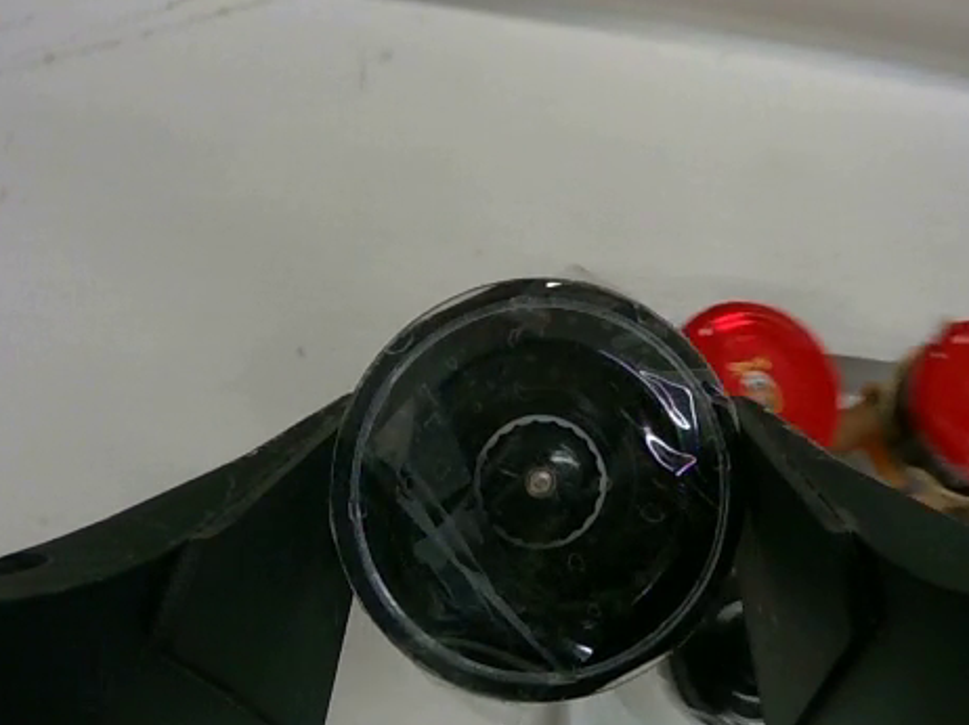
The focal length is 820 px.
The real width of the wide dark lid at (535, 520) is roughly 5.8cm.
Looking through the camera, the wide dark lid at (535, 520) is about 11.9cm away.
